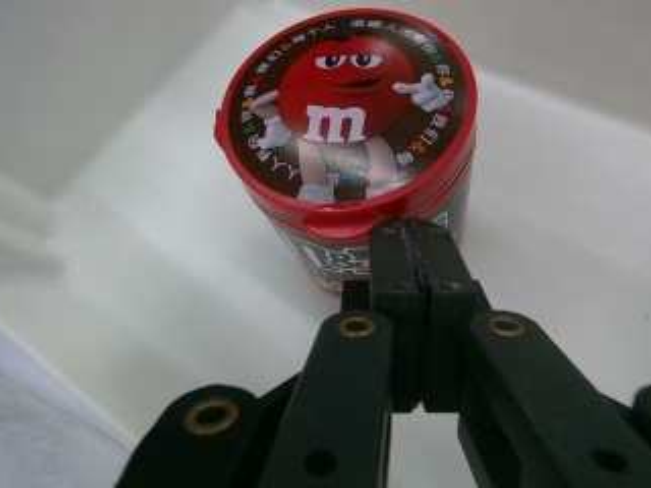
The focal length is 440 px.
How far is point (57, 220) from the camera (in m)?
0.194
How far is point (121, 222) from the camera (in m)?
0.192
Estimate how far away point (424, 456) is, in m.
0.140
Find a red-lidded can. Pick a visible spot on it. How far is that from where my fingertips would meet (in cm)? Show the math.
Where the fingertips would meet: pixel (414, 269), depth ≈ 11.2 cm
Red-lidded can: pixel (346, 116), depth ≈ 10.2 cm
Forward = object depth - fingertip depth = 10.2 - 11.2 = -1.0 cm
Right of the fingertips ≈ -1.6 cm
Down from the fingertips ≈ -3.6 cm
Distance = √(forward² + right² + down²) = √((-1.0)² + (-1.6)² + (-3.6)²) = 4.1 cm
